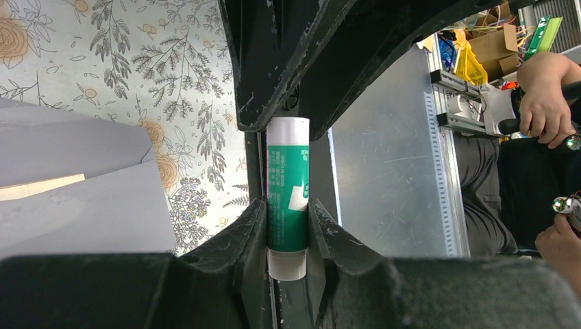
Quick one: depth of the letter seen at (41, 186)? Report lengths in inches. Answer: 9.8 inches.
Where along the depth axis is the green glue stick seen at (288, 199), counting from the camera? Report lengths in inches. Answer: 5.1 inches.
Is point (70, 77) or is point (290, 212) the farther one from the camera? Answer: Point (70, 77).
How far away from the viewer does the light grey envelope seen at (82, 205) sit? Report lengths in inches. Answer: 10.5 inches.
Roughly how far is the green glue stick seen at (288, 199) from the light grey envelope seen at (82, 205) in the actual scene? Report lengths in inches. Answer: 9.2 inches.
